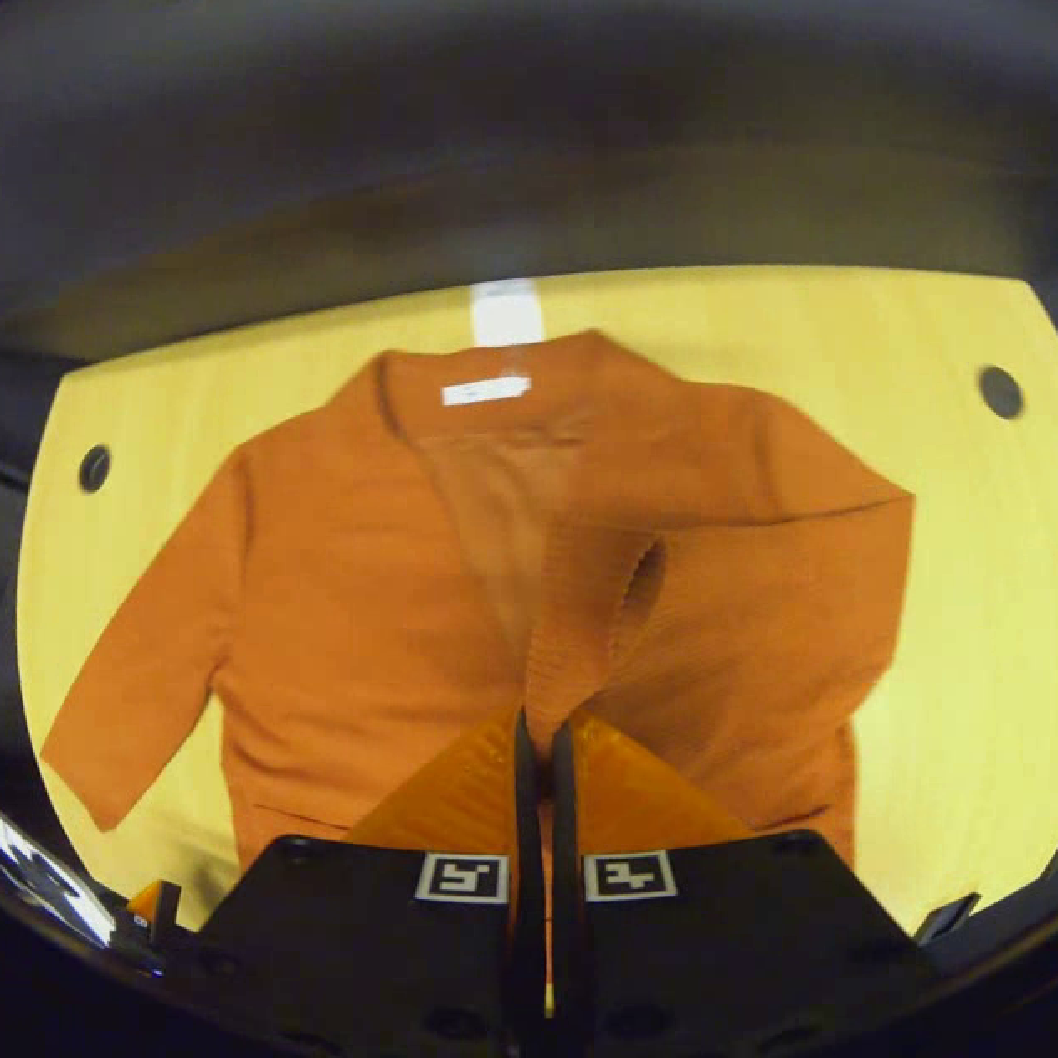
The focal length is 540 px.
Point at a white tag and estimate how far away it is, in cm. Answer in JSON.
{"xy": [484, 390], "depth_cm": 38.6}
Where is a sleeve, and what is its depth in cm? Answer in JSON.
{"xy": [134, 700], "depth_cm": 30.6}
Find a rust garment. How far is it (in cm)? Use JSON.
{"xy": [603, 491], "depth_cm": 34.8}
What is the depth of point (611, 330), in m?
0.411
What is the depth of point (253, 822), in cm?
27.5
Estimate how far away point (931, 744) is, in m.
0.268
